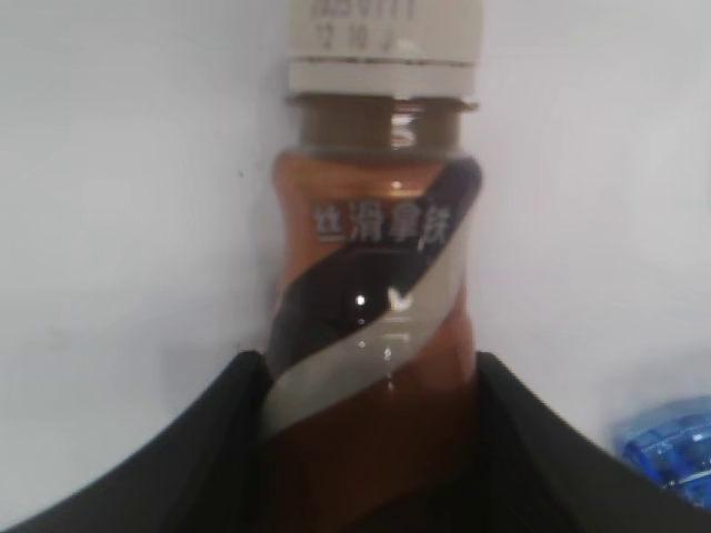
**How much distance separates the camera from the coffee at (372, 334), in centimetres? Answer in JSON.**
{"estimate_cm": 8.7}

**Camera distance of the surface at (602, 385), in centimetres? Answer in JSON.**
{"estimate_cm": 14.8}

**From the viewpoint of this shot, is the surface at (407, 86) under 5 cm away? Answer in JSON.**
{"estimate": false}

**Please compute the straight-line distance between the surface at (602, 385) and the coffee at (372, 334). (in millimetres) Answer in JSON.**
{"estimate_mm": 91}

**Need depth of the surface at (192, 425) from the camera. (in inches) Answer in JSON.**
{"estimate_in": 3.4}

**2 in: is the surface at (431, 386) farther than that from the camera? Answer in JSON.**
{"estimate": true}

